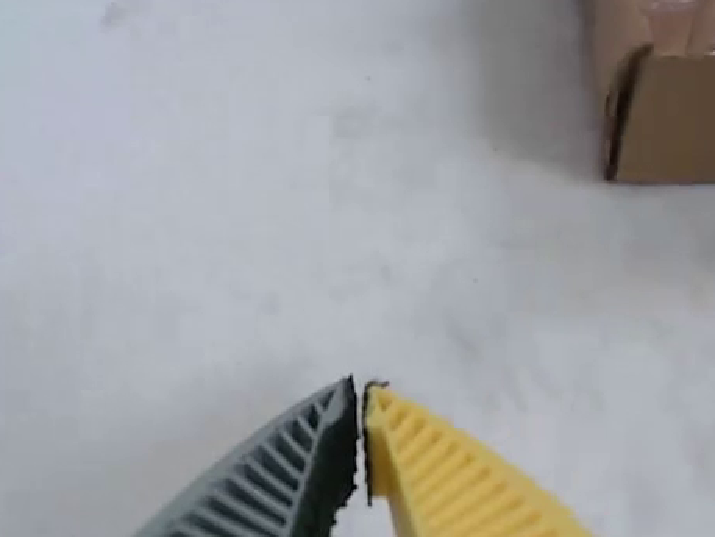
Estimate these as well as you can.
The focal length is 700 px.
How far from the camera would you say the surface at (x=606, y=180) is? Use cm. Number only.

19.6

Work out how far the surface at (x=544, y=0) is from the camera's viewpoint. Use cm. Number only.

23.2

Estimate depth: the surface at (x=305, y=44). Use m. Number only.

0.238

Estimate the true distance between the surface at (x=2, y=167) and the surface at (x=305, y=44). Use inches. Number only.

4.1

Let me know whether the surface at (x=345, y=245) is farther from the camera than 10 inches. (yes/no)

no

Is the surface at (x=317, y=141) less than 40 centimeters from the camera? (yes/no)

yes

